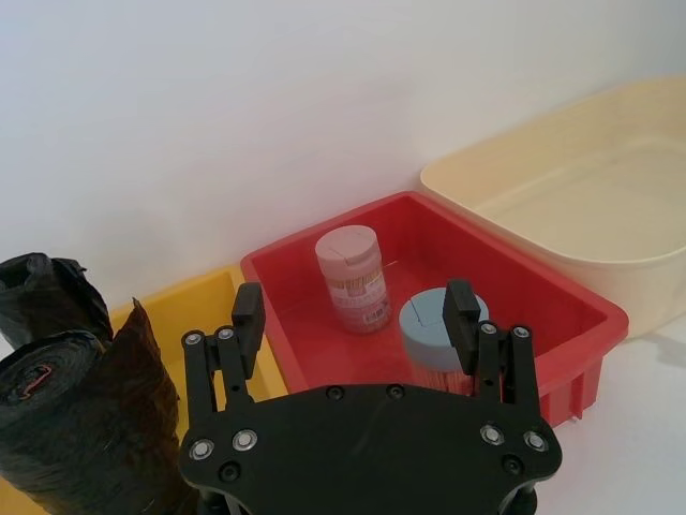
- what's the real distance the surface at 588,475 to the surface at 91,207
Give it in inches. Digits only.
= 14.9
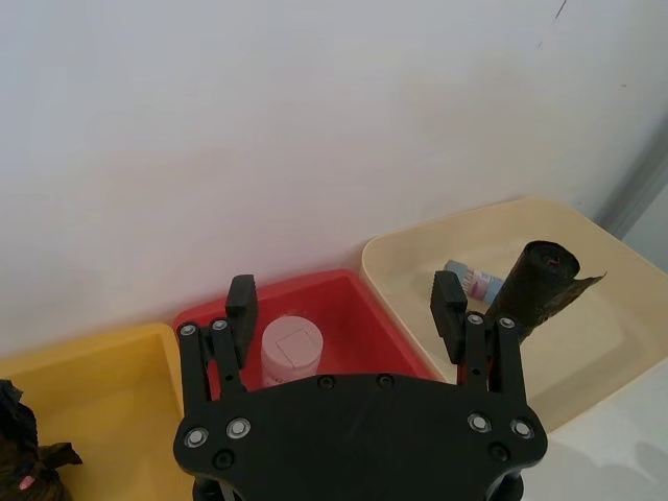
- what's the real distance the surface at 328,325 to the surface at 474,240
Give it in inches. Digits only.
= 10.3
